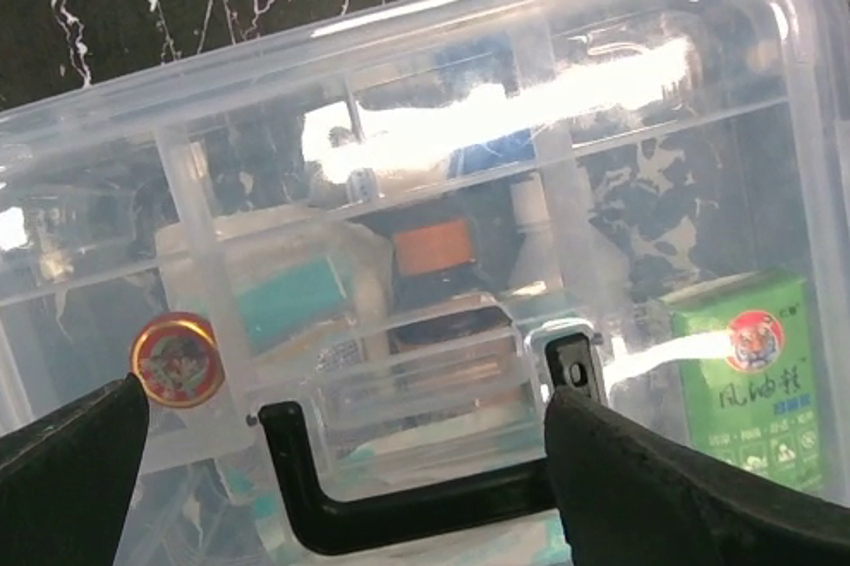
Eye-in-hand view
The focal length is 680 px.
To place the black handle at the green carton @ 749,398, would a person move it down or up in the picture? Up.
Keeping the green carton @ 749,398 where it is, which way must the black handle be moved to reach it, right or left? Right.
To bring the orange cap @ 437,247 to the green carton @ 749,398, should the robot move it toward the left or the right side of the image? Right.
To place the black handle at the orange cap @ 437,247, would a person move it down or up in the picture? Up.
